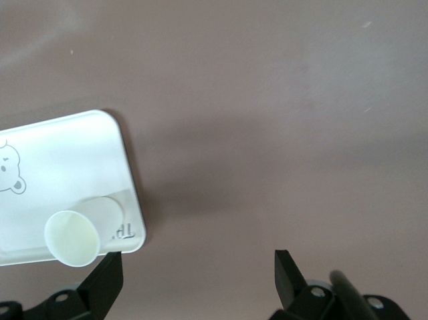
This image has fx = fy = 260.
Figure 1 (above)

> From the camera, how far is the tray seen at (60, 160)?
395 mm
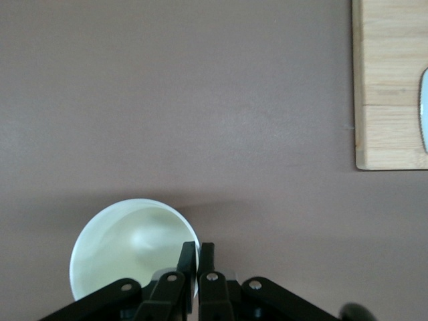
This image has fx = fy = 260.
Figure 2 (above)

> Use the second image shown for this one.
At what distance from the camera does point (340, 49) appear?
231 mm
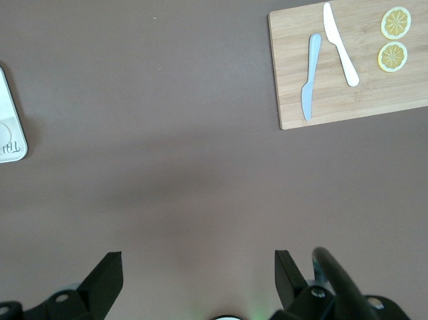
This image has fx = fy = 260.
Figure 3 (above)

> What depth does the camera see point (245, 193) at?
607 mm
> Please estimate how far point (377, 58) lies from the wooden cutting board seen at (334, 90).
106 mm
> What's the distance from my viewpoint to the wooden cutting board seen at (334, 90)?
543 mm
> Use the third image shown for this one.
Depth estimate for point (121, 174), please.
596 mm
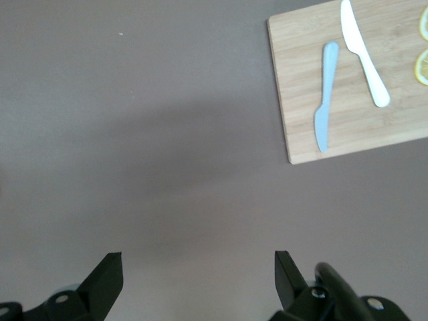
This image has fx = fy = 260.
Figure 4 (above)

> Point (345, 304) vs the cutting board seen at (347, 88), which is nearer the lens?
Point (345, 304)
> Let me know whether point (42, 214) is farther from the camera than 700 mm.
No
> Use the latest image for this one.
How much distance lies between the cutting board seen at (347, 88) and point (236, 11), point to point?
213 mm
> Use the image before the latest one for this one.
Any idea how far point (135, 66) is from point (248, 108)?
257 mm
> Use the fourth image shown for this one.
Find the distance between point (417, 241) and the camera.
498 mm
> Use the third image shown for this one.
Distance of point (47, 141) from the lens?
579 mm
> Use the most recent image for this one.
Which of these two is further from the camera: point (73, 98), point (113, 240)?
Point (113, 240)
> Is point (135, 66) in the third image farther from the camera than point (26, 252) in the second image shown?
Yes
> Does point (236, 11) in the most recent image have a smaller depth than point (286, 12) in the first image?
No
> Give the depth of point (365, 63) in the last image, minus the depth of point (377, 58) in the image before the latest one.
-128 mm
